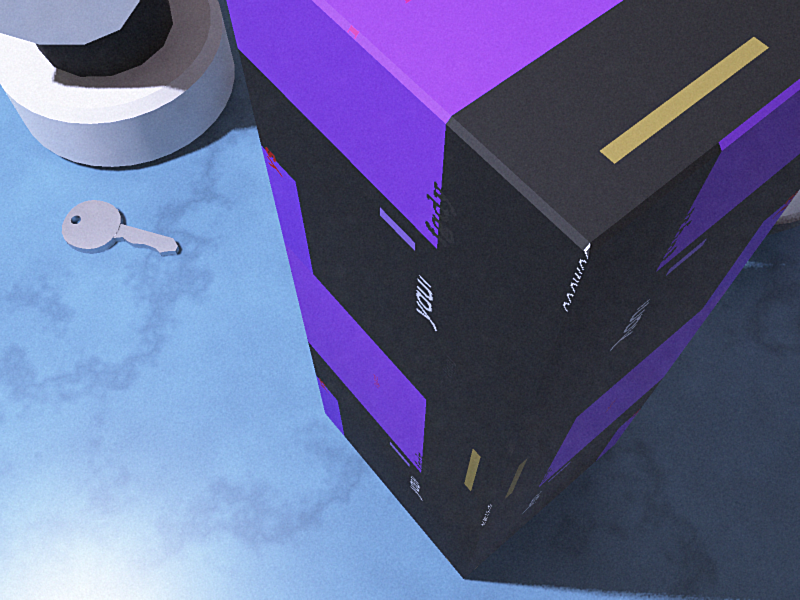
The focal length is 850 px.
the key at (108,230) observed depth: 329 mm
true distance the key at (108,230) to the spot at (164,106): 53 mm
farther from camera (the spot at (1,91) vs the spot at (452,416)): The spot at (1,91)
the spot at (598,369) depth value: 149 mm
